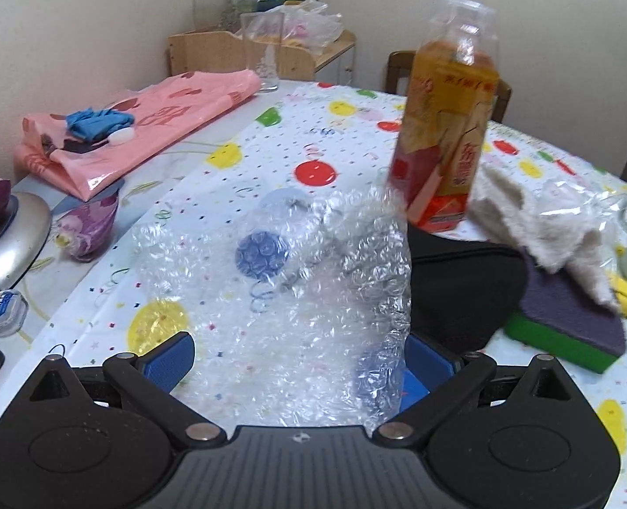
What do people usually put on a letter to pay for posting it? A postage stamp
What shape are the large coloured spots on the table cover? Round
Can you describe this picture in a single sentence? A black gripper reaches over a table with a colourful spotted cover, where bubble wrap lies among a bottle, a black item, a sponge, a cloth and other household things.
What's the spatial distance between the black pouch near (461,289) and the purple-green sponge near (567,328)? 8.7 centimeters.
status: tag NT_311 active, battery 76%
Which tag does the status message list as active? NT_311
